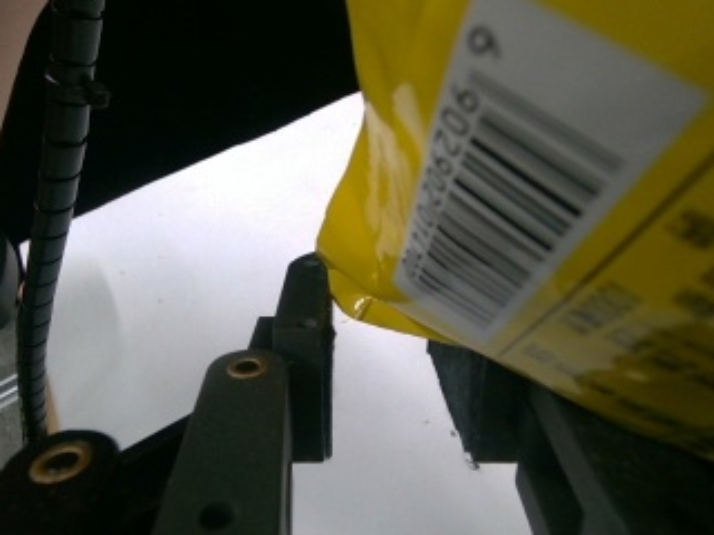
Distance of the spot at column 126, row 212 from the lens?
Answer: 365 millimetres or so.
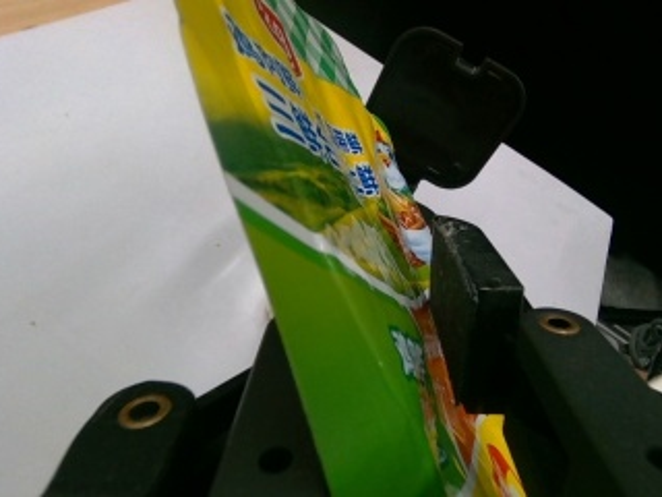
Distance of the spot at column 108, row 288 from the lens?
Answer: 258 millimetres or so.
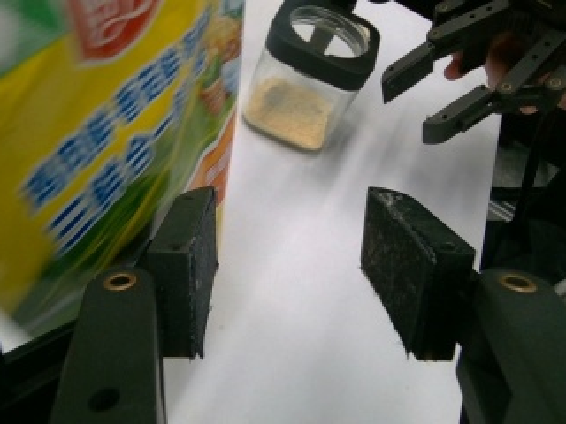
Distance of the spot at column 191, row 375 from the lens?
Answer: 194 millimetres or so.
